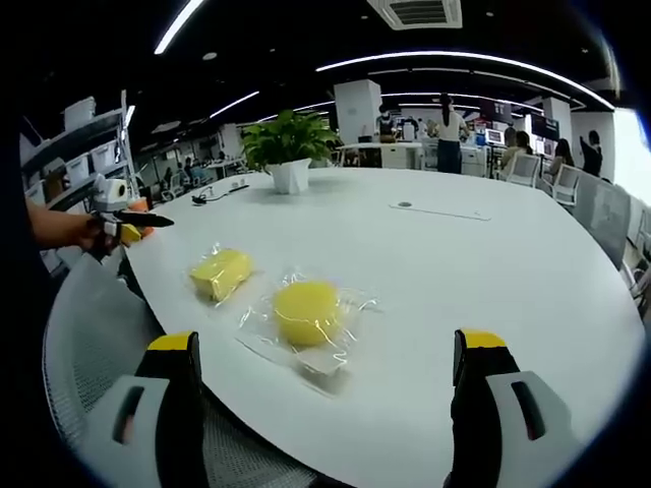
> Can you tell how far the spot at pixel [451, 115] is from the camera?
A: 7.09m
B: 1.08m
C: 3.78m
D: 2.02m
D
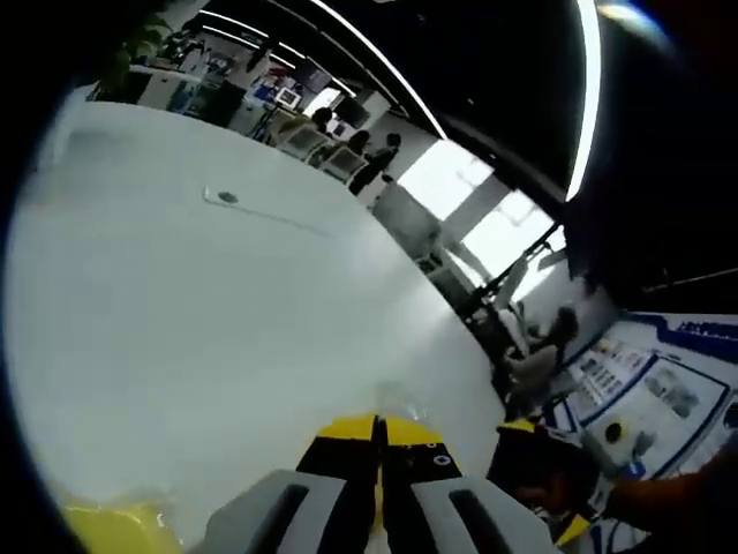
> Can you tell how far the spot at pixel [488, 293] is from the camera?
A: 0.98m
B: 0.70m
A
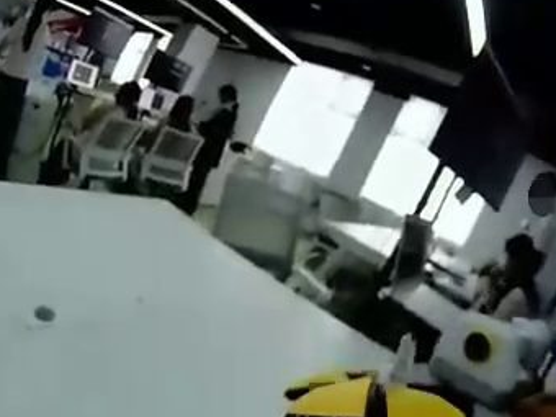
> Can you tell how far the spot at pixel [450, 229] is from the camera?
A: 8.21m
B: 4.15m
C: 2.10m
B
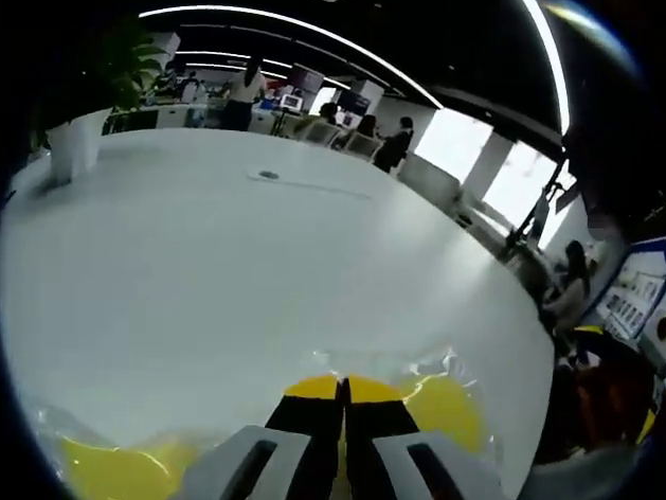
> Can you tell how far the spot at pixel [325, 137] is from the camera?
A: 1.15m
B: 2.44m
B
